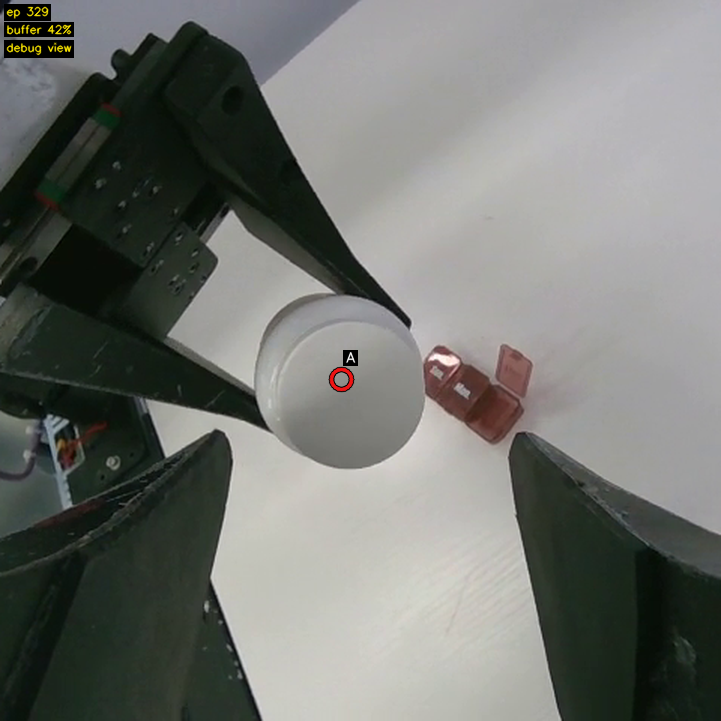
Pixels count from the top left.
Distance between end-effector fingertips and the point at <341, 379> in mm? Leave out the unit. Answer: 18
